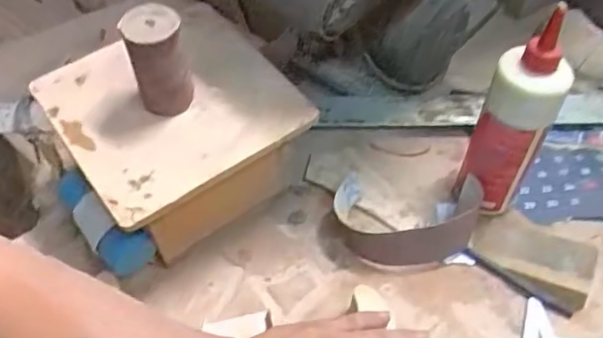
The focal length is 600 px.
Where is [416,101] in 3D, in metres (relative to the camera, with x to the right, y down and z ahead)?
(0.135, -0.079, 0.713)

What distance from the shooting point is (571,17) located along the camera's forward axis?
799 mm

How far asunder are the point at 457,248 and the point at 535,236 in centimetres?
9.3

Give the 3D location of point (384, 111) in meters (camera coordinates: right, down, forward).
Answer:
(0.097, -0.068, 0.709)

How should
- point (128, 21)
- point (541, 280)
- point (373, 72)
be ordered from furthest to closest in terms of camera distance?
point (373, 72), point (541, 280), point (128, 21)

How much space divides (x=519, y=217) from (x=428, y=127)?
14.5 centimetres

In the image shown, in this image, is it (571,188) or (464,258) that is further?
(571,188)

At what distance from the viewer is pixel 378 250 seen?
600 millimetres

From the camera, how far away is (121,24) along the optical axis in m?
0.476

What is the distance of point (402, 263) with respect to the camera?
0.600 metres

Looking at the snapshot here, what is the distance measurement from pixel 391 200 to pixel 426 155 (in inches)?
3.21

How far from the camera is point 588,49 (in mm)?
784

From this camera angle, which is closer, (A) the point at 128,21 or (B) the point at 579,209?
(A) the point at 128,21

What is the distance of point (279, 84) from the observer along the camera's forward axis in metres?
0.544

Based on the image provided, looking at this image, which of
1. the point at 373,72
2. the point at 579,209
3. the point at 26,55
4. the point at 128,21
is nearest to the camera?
the point at 128,21

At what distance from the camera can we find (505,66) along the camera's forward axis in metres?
0.529

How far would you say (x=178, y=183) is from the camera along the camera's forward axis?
0.497 m

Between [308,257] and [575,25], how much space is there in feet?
1.573

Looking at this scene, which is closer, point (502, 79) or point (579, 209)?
point (502, 79)

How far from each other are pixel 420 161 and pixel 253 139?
0.840 ft

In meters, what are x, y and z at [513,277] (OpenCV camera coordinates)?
(0.209, 0.107, 0.595)

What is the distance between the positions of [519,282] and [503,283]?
0.60 inches

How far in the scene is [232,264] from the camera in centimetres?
60.2
